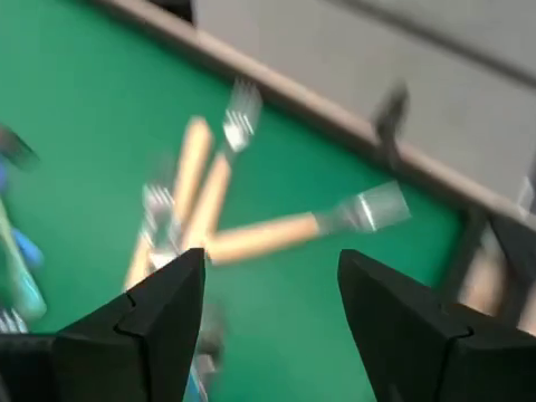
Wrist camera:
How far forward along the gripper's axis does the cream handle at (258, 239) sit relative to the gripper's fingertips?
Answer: 22.3 centimetres
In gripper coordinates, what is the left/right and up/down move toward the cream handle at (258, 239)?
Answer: right: 1.1 centimetres, then down: 10.2 centimetres
